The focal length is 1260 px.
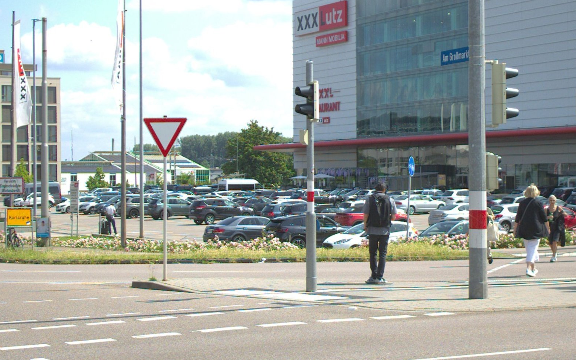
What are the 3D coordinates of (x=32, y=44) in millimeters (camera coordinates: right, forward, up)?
(-12375, 61049, 6512)

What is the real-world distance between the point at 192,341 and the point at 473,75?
6.34 metres

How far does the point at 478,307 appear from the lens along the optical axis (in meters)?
15.7

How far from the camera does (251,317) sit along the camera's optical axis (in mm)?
15186

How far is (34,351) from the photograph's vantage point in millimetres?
12559

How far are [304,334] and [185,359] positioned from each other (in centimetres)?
219

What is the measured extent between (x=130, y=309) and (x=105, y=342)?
4223 millimetres

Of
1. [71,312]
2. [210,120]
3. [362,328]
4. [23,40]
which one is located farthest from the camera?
[23,40]

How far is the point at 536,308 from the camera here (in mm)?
15319

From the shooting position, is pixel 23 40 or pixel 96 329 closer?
pixel 96 329

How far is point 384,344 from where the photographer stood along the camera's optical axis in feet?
39.9

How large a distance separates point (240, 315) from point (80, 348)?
3.15 m

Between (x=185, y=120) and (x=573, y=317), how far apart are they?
34.8ft

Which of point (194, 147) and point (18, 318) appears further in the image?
point (194, 147)

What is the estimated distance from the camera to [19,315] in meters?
16.9

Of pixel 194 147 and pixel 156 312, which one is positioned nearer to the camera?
pixel 156 312

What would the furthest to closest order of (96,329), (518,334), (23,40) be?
(23,40)
(96,329)
(518,334)

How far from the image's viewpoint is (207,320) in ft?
49.0

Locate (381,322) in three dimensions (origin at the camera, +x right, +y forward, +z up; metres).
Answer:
(1.05, 14.16, -1.59)

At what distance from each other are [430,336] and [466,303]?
3.62 meters

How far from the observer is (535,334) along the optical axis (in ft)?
41.5

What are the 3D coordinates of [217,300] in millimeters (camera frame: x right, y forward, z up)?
(-1023, 18360, -1743)

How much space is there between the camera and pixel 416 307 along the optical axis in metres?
15.6
